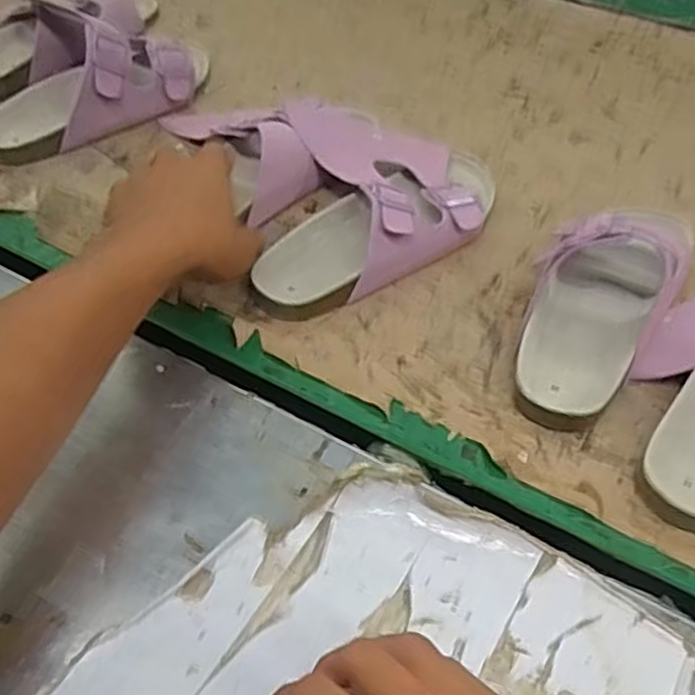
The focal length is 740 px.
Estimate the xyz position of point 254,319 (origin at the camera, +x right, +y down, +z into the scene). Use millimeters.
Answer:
(-69, -19, 552)

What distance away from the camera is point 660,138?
726 mm

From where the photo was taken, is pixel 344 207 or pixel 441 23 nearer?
pixel 344 207

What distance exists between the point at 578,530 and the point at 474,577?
8.1 cm

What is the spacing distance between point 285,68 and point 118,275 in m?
0.453

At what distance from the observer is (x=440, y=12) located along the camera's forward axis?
34.69 inches

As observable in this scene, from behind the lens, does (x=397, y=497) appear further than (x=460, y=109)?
No

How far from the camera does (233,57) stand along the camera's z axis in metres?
0.803

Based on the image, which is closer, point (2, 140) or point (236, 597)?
point (236, 597)

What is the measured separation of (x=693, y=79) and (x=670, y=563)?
1.887 ft

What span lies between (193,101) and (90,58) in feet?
0.361

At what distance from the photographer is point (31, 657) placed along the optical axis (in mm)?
370

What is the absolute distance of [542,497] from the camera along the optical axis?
45.8 cm

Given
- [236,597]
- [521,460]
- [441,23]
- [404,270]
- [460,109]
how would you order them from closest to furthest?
1. [236,597]
2. [521,460]
3. [404,270]
4. [460,109]
5. [441,23]

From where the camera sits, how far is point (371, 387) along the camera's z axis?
510mm

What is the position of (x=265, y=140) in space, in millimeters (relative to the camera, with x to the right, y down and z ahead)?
(-67, -163, 618)

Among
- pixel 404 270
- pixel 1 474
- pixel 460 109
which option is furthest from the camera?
pixel 460 109

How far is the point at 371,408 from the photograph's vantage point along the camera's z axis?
500mm

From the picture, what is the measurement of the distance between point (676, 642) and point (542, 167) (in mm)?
441

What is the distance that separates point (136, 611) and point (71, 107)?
470 millimetres

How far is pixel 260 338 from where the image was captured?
1.761 feet

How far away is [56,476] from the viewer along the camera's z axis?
1.469 feet

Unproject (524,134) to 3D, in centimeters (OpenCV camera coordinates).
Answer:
(16.4, -19.5, 72.4)
